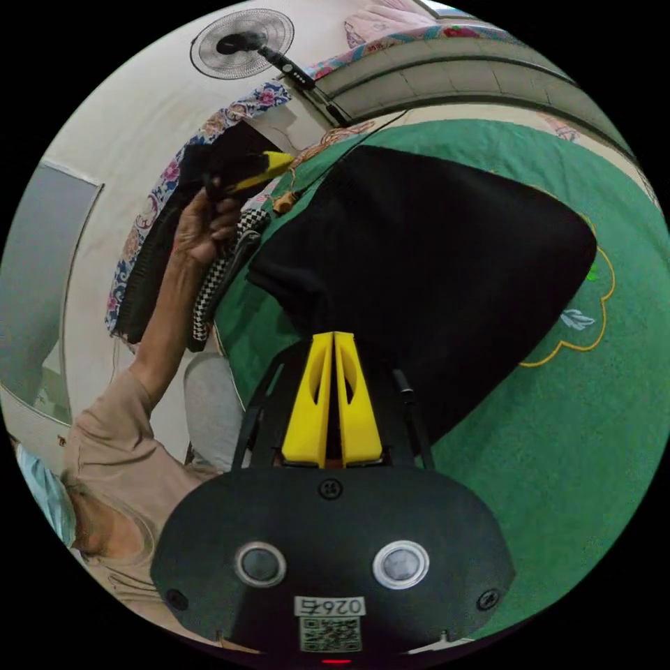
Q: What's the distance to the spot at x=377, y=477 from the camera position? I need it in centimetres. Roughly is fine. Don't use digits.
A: Five centimetres.
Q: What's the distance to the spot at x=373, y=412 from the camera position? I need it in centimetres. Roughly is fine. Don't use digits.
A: Seven centimetres.
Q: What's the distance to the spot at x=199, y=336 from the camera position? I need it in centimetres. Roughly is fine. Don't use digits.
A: Sixty-eight centimetres.
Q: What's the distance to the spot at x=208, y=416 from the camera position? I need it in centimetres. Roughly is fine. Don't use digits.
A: Thirty-four centimetres.
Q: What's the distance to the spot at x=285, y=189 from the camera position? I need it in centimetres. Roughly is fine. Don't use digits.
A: Sixty-three centimetres.
